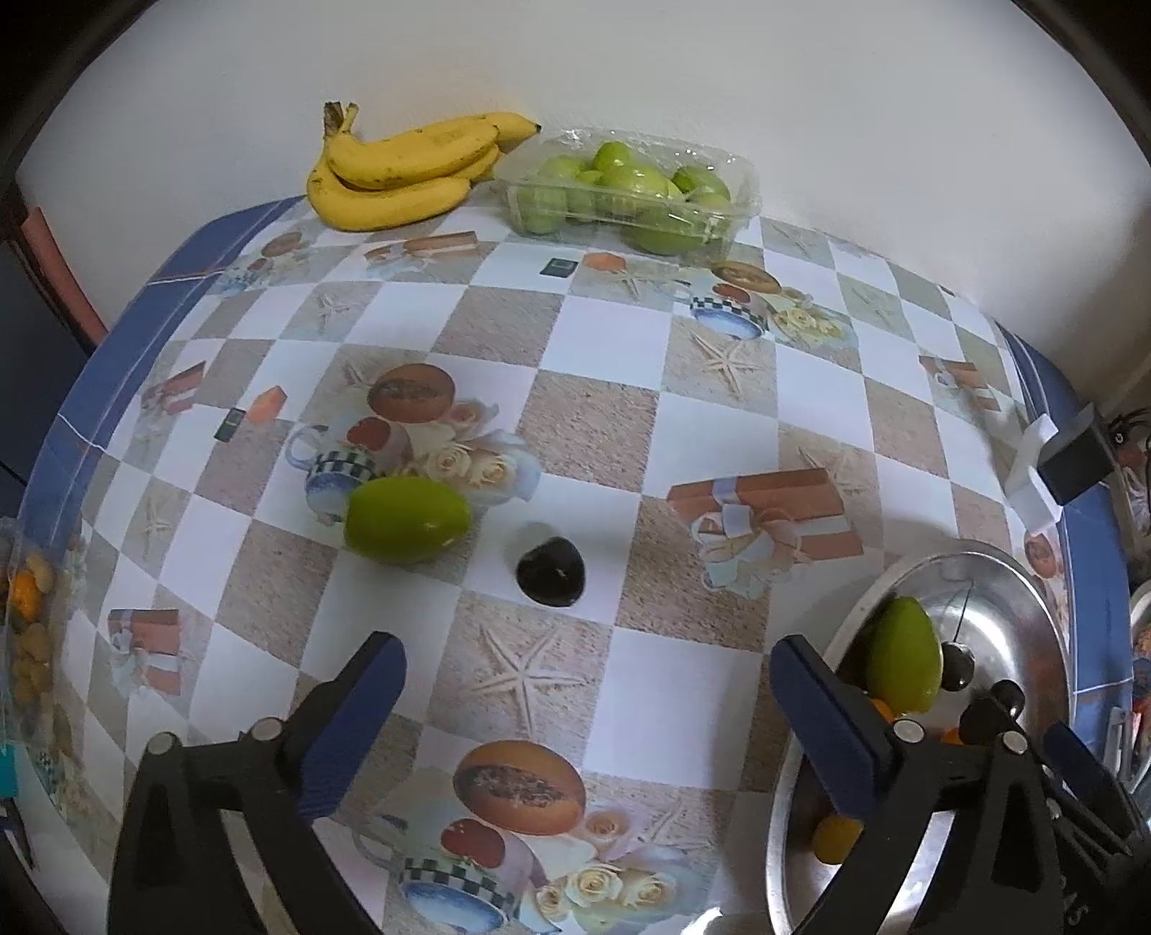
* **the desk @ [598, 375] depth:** 22.8 centimetres
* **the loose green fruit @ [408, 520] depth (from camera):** 16.2 centimetres
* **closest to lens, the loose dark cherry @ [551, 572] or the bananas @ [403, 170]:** The loose dark cherry
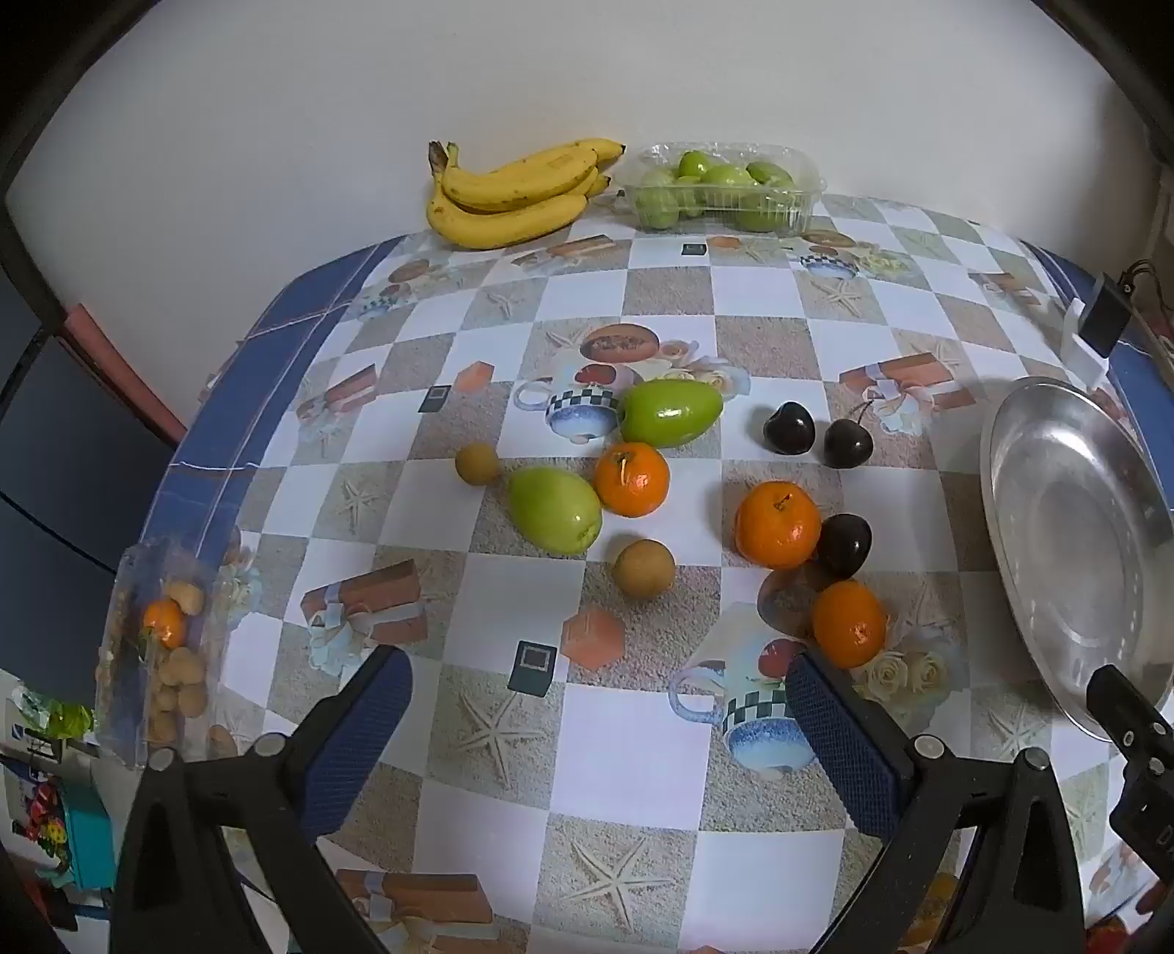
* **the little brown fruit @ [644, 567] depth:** 19.4 centimetres
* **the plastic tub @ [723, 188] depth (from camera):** 29.9 centimetres
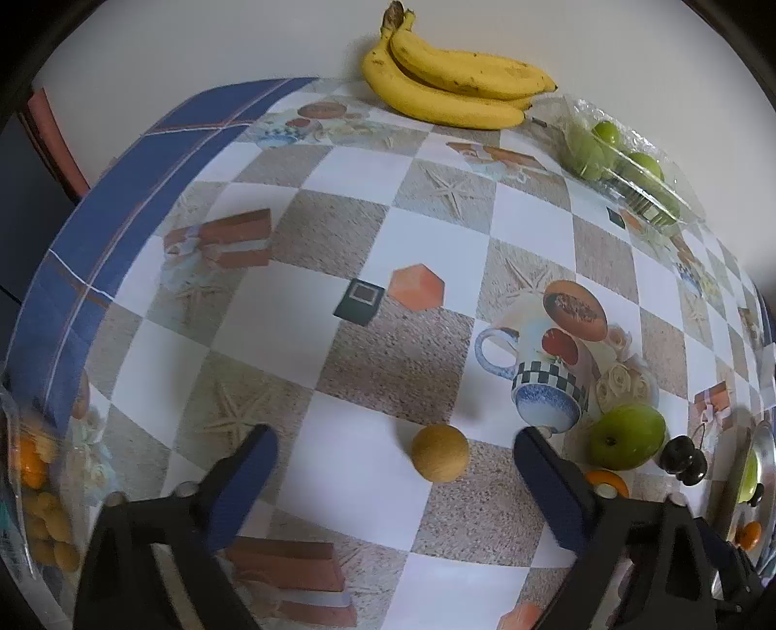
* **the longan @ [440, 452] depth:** 11.2 centimetres
